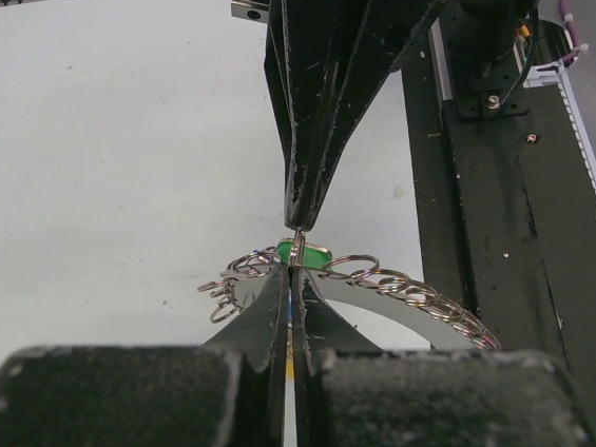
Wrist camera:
The estimated depth of the spot at pixel (527,240) from the camera is three hundred seventy-three millimetres.
The camera sees the spot at pixel (83,14) at a depth of six hundred fifty-four millimetres.
Of the pair the spot at pixel (79,114) and the spot at pixel (481,213), the one farther out is the spot at pixel (79,114).
The camera is separated from the spot at pixel (177,34) by five hundred ninety-one millimetres.
Seen from the camera, of the spot at pixel (206,101) and the spot at pixel (172,271) the further one is the spot at pixel (206,101).
